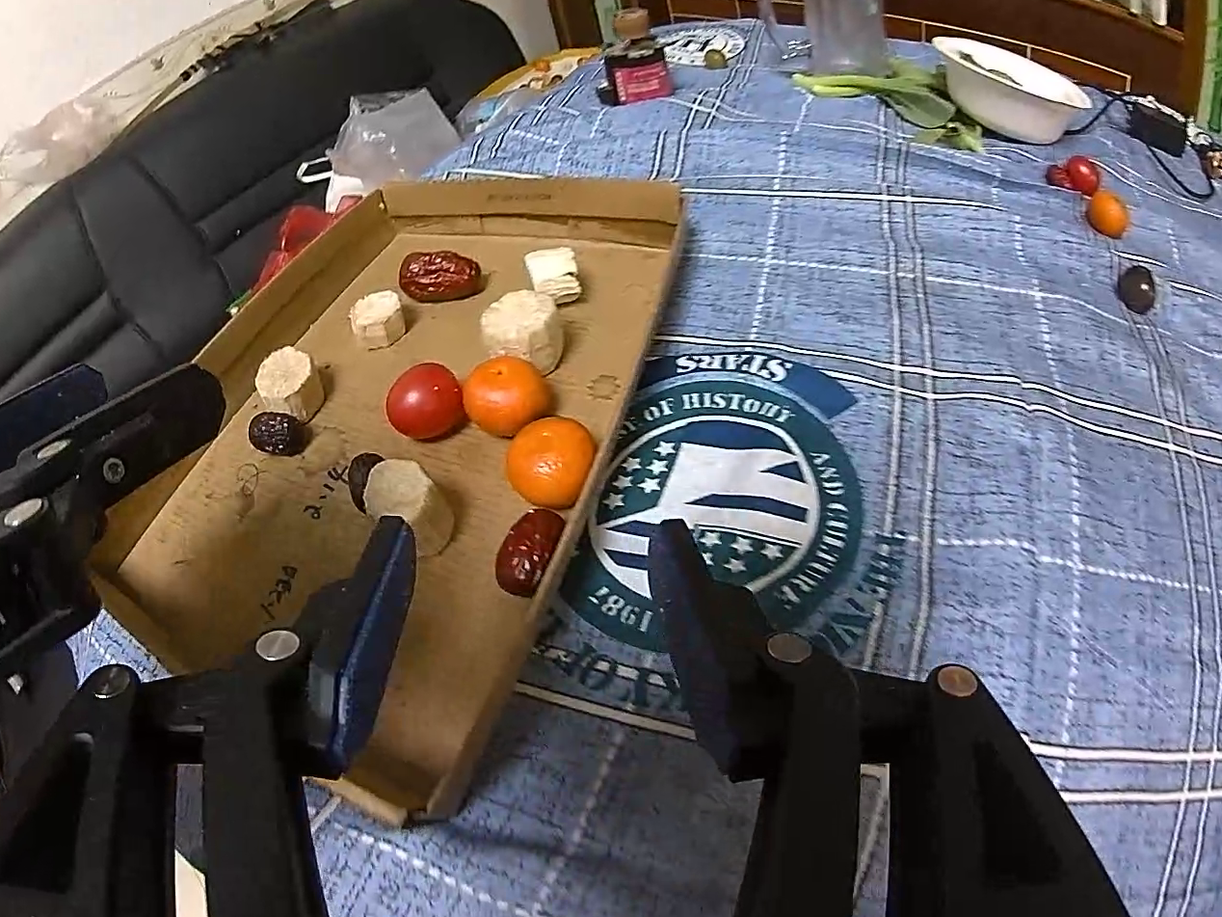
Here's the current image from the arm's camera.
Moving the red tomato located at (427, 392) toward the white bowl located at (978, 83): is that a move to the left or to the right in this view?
right
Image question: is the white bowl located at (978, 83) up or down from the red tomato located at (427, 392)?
up
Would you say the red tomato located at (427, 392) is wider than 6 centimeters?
no
